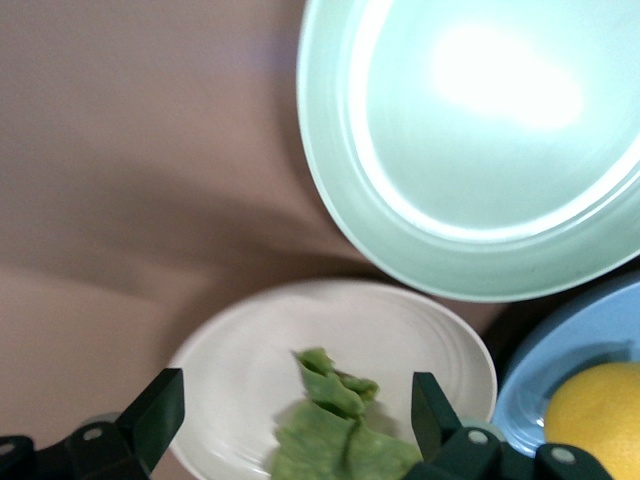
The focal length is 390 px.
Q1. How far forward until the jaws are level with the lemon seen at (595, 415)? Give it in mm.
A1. Roughly 58 mm ahead of the tips.

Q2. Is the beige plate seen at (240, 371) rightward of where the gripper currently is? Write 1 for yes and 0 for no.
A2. 0

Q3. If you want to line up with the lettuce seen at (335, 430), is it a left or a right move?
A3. right

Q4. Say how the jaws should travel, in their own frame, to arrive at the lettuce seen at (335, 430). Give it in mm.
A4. You'd move 18 mm right, 56 mm down and 65 mm forward.

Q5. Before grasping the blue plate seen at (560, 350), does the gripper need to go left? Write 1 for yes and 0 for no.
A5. 0

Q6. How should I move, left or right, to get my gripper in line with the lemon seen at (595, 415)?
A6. Confirmed: right.

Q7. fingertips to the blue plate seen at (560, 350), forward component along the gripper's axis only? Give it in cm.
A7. 6.6 cm in the pointing direction.

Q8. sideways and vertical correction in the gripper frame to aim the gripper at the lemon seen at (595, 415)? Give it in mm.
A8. To line the gripper up with the lemon seen at (595, 415) in its own frame, it should move 170 mm right and 43 mm down.

